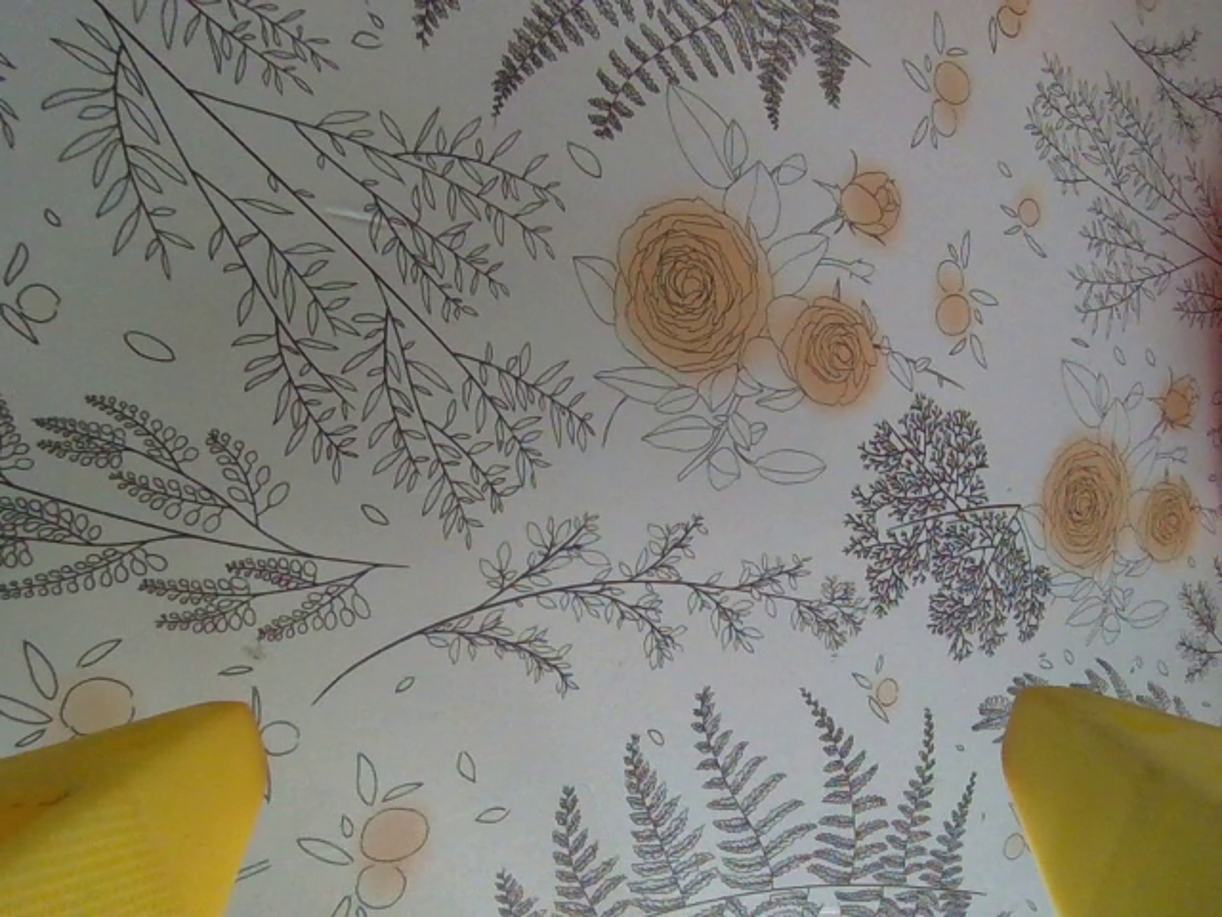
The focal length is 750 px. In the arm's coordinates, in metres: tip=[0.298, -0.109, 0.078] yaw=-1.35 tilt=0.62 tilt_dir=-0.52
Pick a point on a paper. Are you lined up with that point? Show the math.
Paper: pixel (711, 367)
Where the gripper would land, going straight down: (493, 629)
Error right in the image ≈ 0.051 m
Error up in the image ≈ 0.054 m
Image right, in the arm's axes = (cos(yaw), sin(yaw)) = (cos(-1.35), sin(-1.35)) = (0.219, -0.976)
Image up, in the arm's axes = (-sin(yaw), cos(yaw)) = (0.976, 0.219)
Move = error right × image right + error up × image up = 0.051 × (0.219, -0.976) + 0.054 × (0.976, 0.219) = (0.064, -0.038) m
Goal = tip + move = (0.298, -0.109) + (0.064, -0.038) = (0.362, -0.147) m
Distance to move = √(0.064² + (-0.038)²) = 0.074 m
Lined up (within 0.02 m)? 0.074 ≥ 0.02, so no
